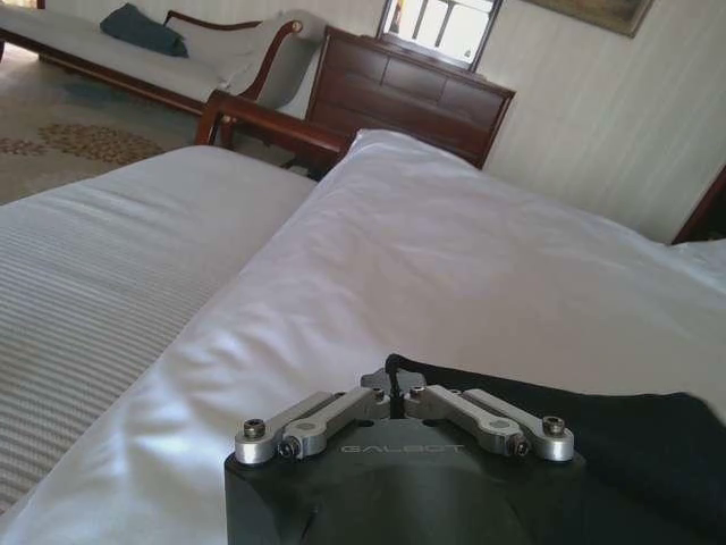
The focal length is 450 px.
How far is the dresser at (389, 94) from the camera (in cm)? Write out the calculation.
Real size ≈ 109.6 cm
Edge pixels: (316, 75), (500, 124)
Size in the image = √((500 − 316)² + (124 − 75)²) = 190 px
Depth = focal length × real size ÷ size in the image = 450 × 109.6 ÷ 190 = 259.6 cm
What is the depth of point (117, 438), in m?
0.245
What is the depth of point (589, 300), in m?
0.624
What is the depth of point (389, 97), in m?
2.573
